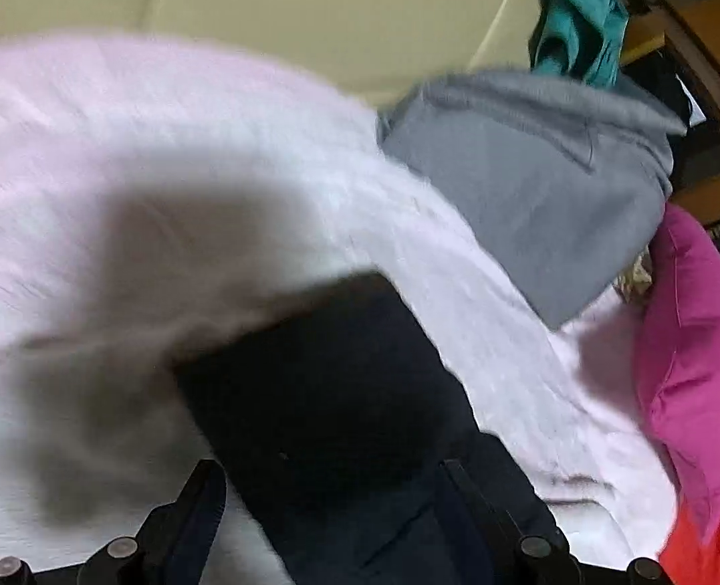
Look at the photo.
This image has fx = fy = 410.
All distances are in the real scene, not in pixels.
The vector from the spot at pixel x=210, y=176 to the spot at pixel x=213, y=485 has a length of 11.0 centimetres.
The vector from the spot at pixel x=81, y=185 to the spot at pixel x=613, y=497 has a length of 45.8 centimetres.
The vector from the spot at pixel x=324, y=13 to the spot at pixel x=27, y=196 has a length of 17.0 centimetres.
